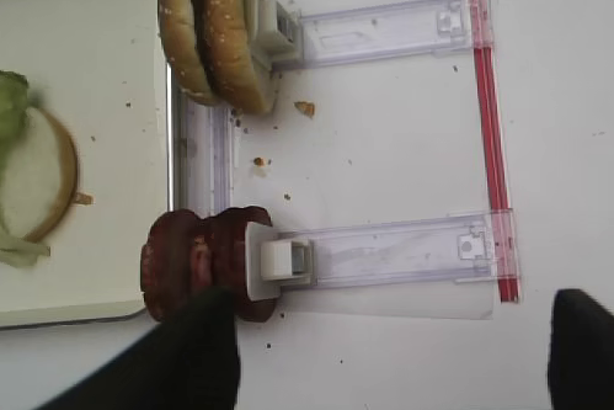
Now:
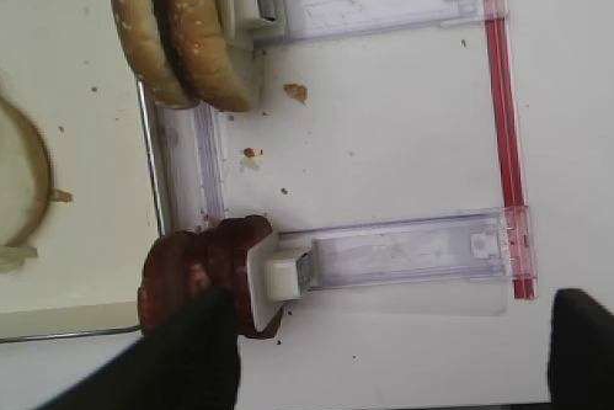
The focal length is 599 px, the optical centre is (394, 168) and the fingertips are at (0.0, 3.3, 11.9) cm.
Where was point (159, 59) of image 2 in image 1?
[190, 41]
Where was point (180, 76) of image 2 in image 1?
[206, 66]
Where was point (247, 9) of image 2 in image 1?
[269, 23]
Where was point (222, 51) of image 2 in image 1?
[244, 42]
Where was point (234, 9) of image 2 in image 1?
[258, 22]
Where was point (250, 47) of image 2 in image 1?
[268, 67]
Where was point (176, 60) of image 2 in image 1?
[204, 51]
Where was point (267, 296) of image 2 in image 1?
[262, 274]
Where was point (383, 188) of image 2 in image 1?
[378, 194]
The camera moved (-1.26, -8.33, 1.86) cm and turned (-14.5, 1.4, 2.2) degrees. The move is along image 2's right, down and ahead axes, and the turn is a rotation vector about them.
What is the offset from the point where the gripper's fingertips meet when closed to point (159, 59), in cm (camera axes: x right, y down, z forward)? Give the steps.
Match in image 1: (190, 41)
Lens distortion: small
Without the rotation = (190, 41) rotated by (14.5, -1.4, -2.2) degrees = (146, -123)
Shift in y = -123 − 59 = -182 px
Pixels from centre = -123 − 168 = -291 px
Depth = (focal length × move down − pixels from centre × move ahead) / shift = (599 × (-8.33) − (-291) × 1.86) / (-182) = (-4989.67 − (-541.26)) / (-182) = -4448.41 / (-182) = 24.4 cm
Right of the camera = (x − centre x) × depth / focal length = (159 − 394) × 24.4 / 599 = -9.6 cm
Down from the camera = (y − centre y) × depth / focal length = (59 − 168) × 24.4 / 599 = -4.4 cm
Offset = (right, down, depth) − fingertips = (-9.6, -4.4, 24.4) − (0.0, 3.3, 11.9) = (-9.6, -7.7, 12.5) cm
Between the fingers? no
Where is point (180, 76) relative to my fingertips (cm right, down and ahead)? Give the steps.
Match in image 1: (206, 66)
Lens distortion: small
Without the rotation = (206, 66) rotated by (14.5, -1.4, -2.2) degrees = (167, -94)
Shift in y = -94 − 76 = -170 px
Pixels from centre = -94 − 168 = -262 px
Depth = (focal length × move down − pixels from centre × move ahead) / shift = (599 × (-8.33) − (-262) × 1.86) / (-170) = (-4989.67 − (-487.32)) / (-170) = -4502.35 / (-170) = 26.5 cm
Right of the camera = (x − centre x) × depth / focal length = (180 − 394) × 26.5 / 599 = -9.5 cm
Down from the camera = (y − centre y) × depth / focal length = (76 − 168) × 26.5 / 599 = -4.1 cm
Offset = (right, down, depth) − fingertips = (-9.5, -4.1, 26.5) − (0.0, 3.3, 11.9) = (-9.5, -7.4, 14.6) cm
Between the fingers? no
